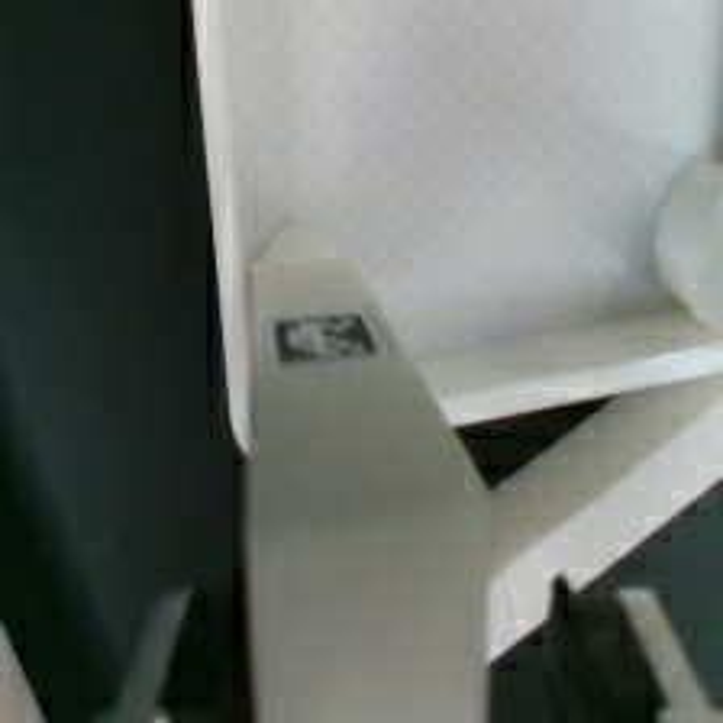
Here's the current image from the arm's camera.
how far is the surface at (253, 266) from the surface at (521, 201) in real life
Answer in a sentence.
The surface at (253, 266) lies at a distance from the surface at (521, 201) of about 104 millimetres.
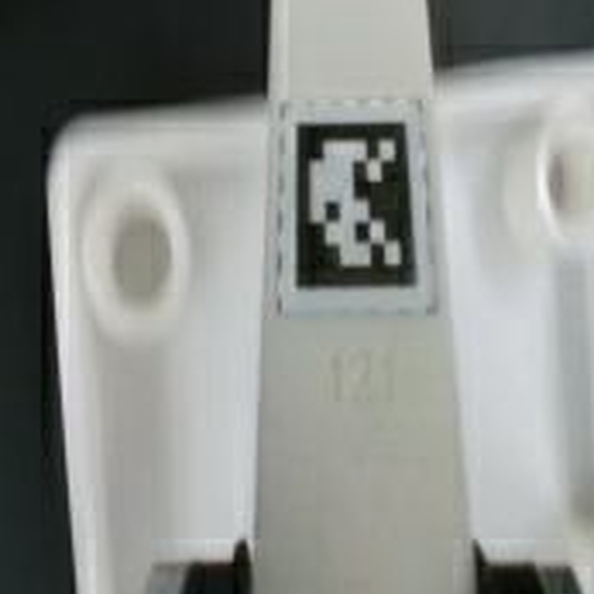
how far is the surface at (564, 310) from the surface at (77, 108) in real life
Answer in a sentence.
The surface at (564, 310) lies at a distance from the surface at (77, 108) of about 209 millimetres.
